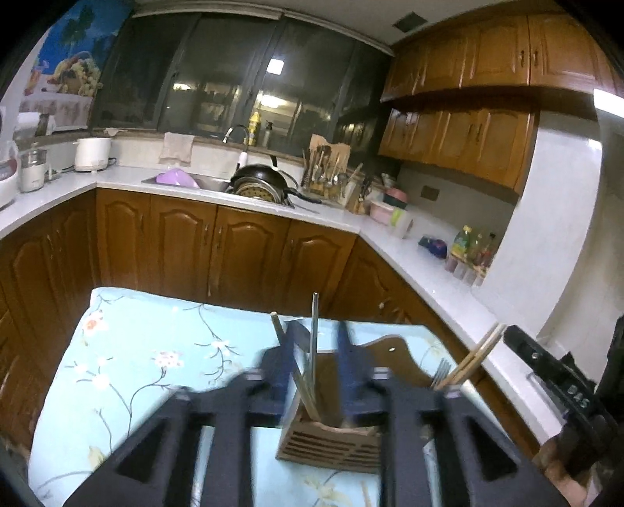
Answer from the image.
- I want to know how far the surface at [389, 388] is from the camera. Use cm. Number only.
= 7.2
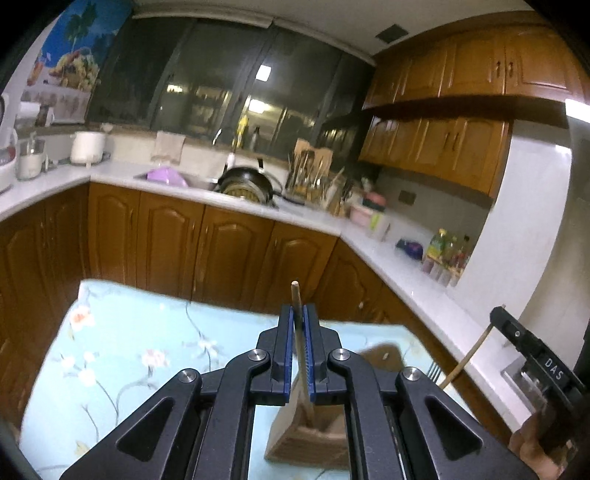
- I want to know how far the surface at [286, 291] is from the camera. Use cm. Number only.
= 116.2
